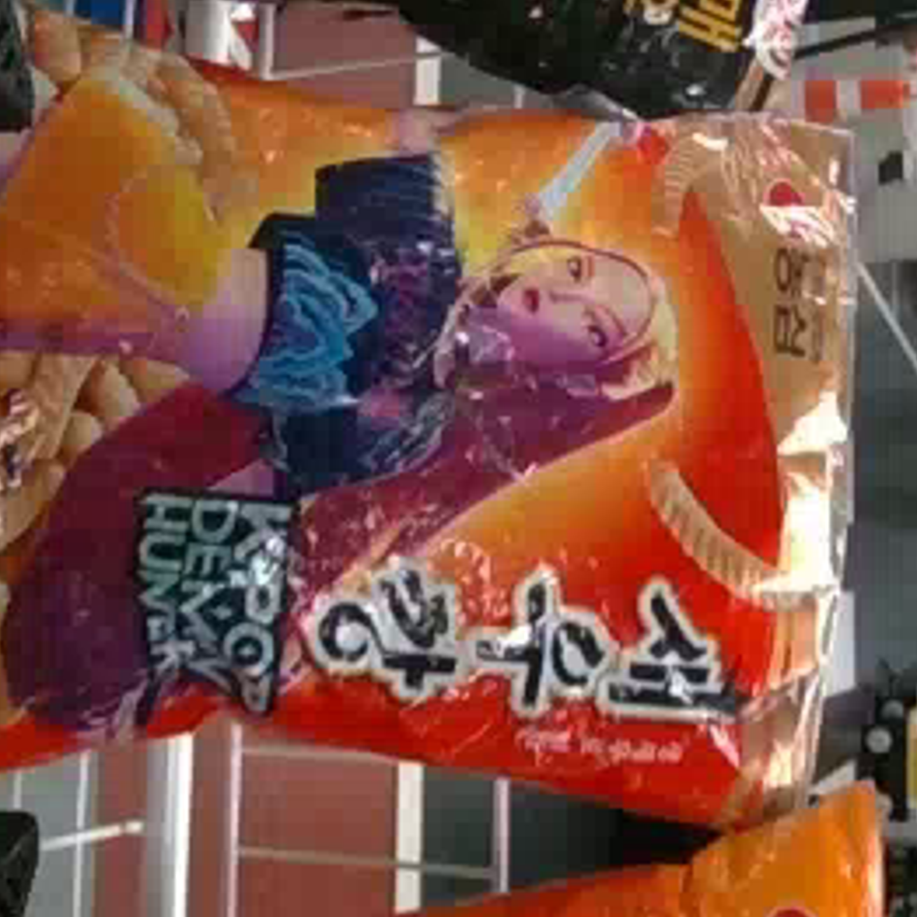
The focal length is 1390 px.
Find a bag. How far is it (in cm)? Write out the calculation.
Position in the image: (414, 435)
Endpoints: (353, 744), (382, 111)
Size in the image = √((382 − 353)² + (744 − 111)²) = 634 px
Actual size ≈ 13.7 cm
Distance from the camera = focal length × actual size / size in the image = 1390 × 13.7 / 634 = 30.0 cm
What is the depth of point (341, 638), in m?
0.288
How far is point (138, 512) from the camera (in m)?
0.284
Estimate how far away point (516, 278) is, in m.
0.298
